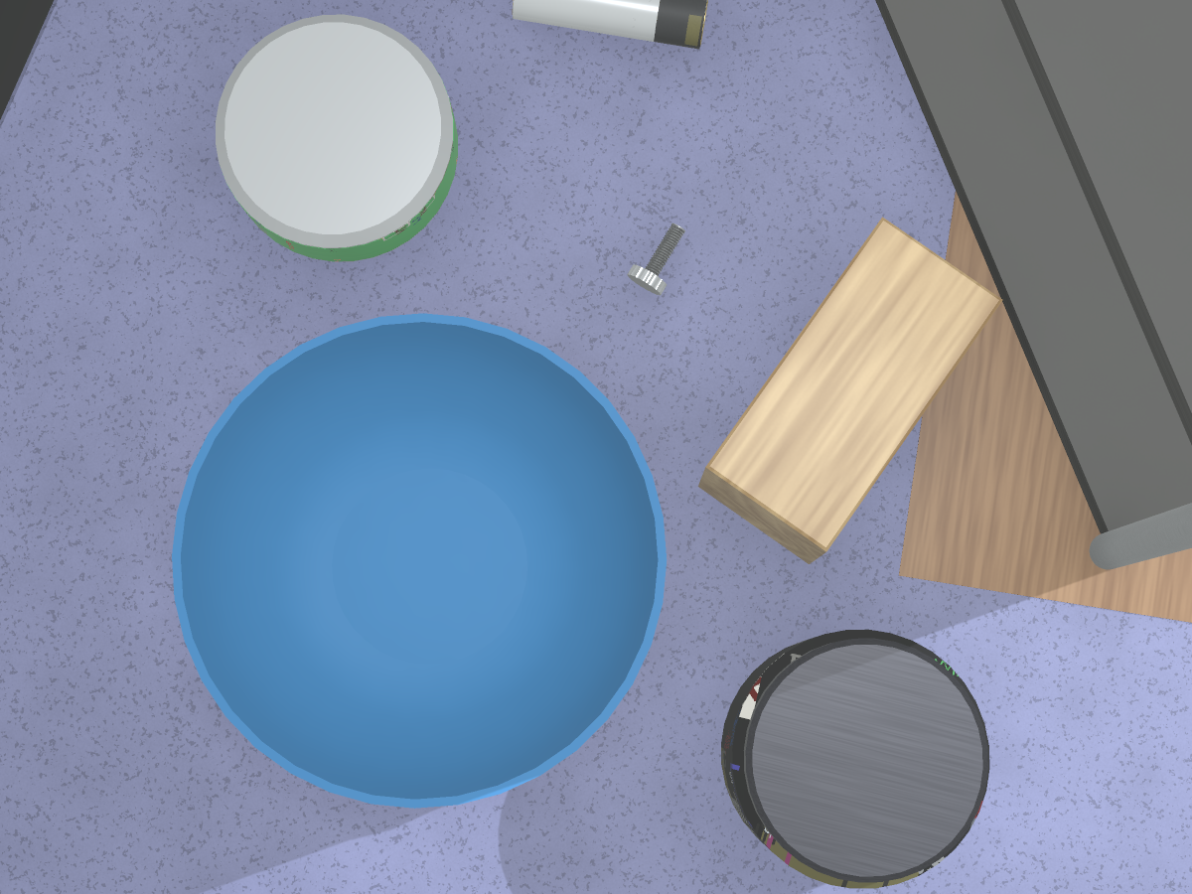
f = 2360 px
Please tell me the depth of the bowl at (419, 560) as seen from the camera. Answer in centimetres.
=> 85.3 cm
Does the camera see the jar at (856, 758) at a greater distance than the spot at pixel (83, 54)?
=> No
camera to the bolt at (657, 262) distance pls
Answer in centimetres.
=> 85.8 cm
What's the length of the vector from the bowl at (419, 560) to the bolt at (657, 262)? Answer in centimetres.
=> 13.8 cm
Calculate the distance from the jar at (856, 758) to the can at (337, 137). Answer in centimetres.
=> 28.7 cm
Depth of the spot at pixel (764, 513) from the viewer? Answer in centimetres.
=> 79.7 cm
Is the spot at pixel (840, 684) nearer to the camera than the spot at pixel (162, 330), or the other way round?
=> The spot at pixel (840, 684)
